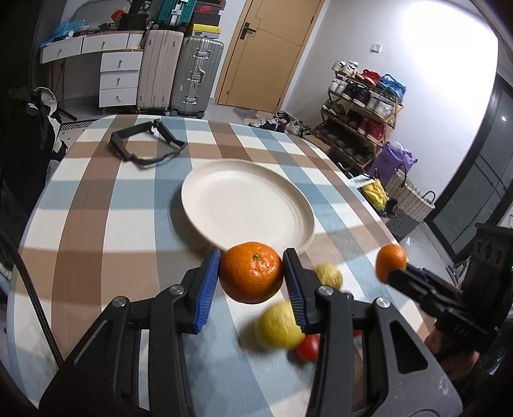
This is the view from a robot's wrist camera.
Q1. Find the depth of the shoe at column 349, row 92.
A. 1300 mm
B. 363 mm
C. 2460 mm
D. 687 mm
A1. A

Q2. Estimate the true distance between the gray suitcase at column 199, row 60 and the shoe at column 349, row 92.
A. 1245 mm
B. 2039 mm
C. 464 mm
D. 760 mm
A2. A

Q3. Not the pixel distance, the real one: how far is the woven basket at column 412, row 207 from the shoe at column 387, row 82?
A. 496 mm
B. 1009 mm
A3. B

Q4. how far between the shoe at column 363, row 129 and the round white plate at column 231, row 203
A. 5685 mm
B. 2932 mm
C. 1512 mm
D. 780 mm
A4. C

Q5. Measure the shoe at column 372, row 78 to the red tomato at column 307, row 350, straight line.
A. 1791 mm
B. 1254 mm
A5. A

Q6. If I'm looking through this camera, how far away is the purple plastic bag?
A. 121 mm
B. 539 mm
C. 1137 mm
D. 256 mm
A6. C

